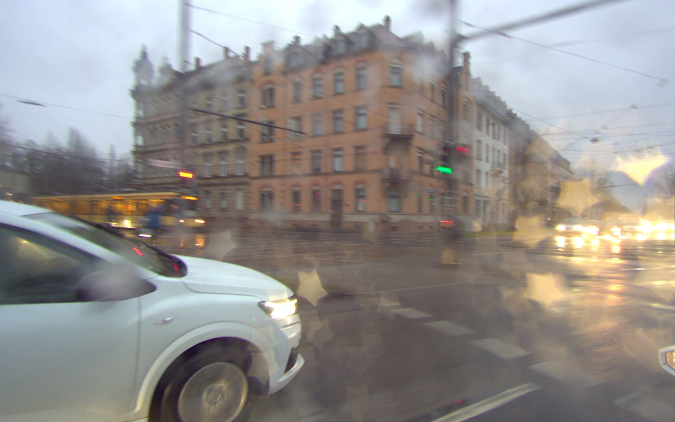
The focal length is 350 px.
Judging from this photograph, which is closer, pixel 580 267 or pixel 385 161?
pixel 580 267

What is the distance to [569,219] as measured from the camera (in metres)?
31.2

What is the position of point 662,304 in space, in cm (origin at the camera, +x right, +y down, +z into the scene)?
(522, 141, 561)

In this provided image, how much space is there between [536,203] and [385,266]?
7265cm

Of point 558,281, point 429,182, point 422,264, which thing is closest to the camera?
point 558,281

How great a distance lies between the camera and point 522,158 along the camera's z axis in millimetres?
35379

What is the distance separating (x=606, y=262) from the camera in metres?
9.85

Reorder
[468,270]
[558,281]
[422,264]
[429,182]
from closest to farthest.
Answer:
1. [558,281]
2. [468,270]
3. [422,264]
4. [429,182]

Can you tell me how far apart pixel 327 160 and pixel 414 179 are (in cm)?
811

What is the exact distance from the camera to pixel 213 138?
40.0 metres

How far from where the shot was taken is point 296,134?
1943 centimetres

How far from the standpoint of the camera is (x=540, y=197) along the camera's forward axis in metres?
69.8

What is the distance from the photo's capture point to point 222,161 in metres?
39.6

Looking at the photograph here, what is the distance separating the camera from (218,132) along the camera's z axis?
39647mm

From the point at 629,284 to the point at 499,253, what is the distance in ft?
15.9

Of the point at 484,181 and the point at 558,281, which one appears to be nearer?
the point at 558,281

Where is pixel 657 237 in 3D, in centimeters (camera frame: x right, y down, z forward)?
(3200, 236, 3490)

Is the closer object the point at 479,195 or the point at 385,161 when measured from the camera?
the point at 385,161

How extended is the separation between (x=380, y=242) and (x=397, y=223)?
2.13 meters

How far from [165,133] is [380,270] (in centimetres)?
4536

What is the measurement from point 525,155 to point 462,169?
6.49 meters

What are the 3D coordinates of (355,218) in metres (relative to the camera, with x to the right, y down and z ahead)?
(1.40, 0.40, 30.48)

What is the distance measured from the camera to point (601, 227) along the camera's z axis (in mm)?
27428
